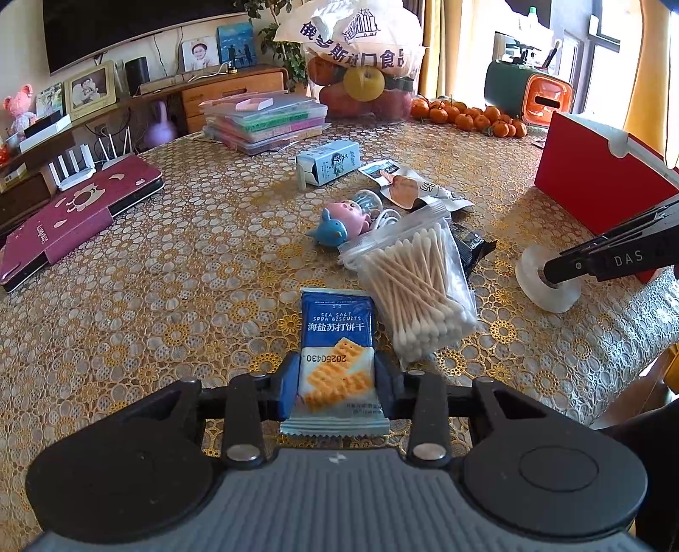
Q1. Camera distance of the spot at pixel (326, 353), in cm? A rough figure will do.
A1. approx. 15 centimeters

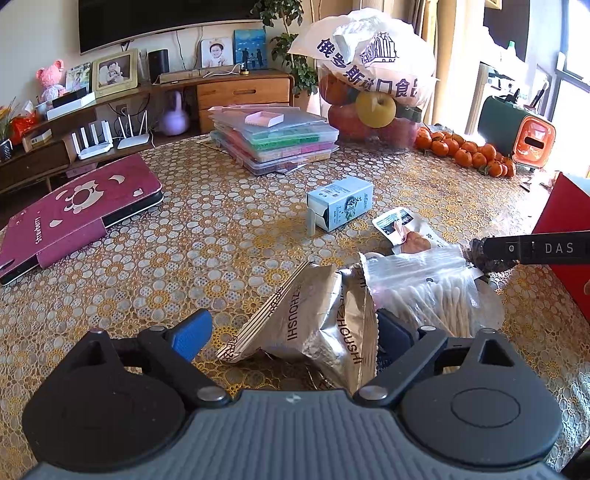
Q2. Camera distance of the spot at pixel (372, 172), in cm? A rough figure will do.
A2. approx. 37 centimeters

